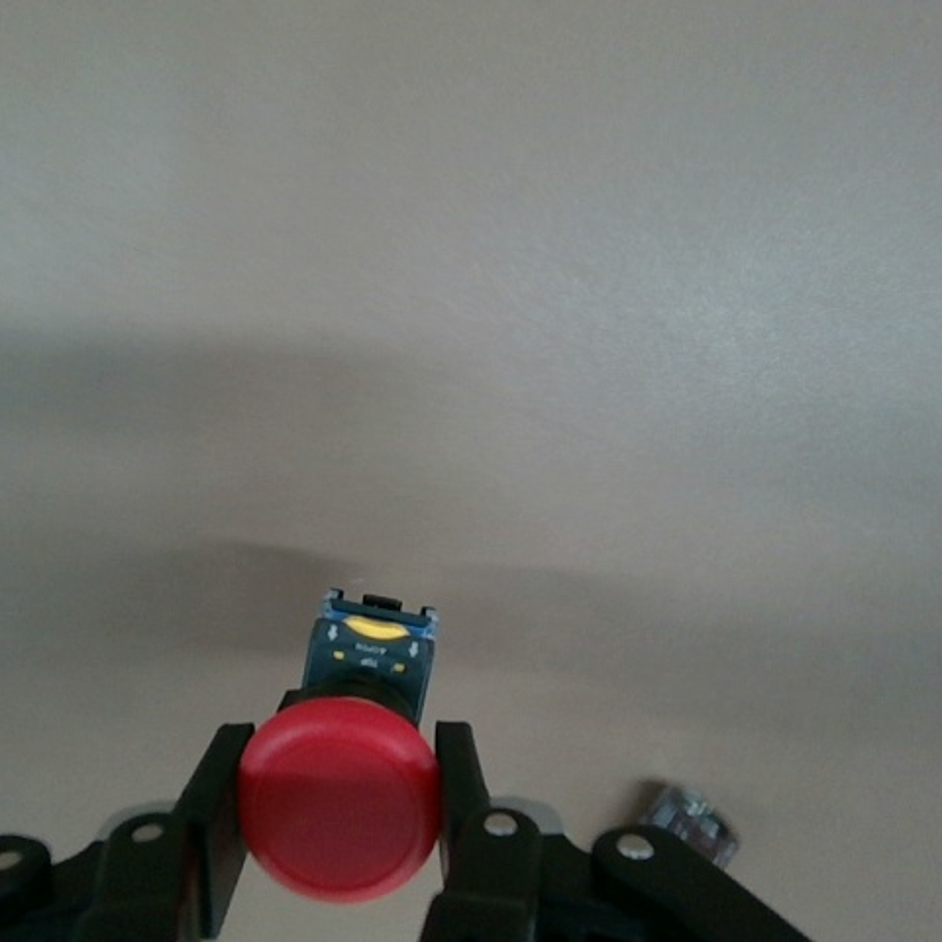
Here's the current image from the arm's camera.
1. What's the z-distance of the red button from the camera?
13.3 cm
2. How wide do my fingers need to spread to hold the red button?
3.6 cm
